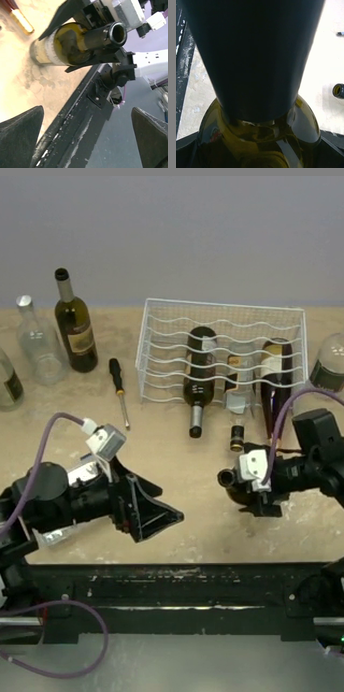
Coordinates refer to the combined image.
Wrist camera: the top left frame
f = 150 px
1. how far forward must the claw go to be level with the wine bottle @ (55, 48)
Report lengths in m. Number only.
0.128
2. Which way should I jog the tool to line it up with the wine bottle @ (55, 48), left or right?
left
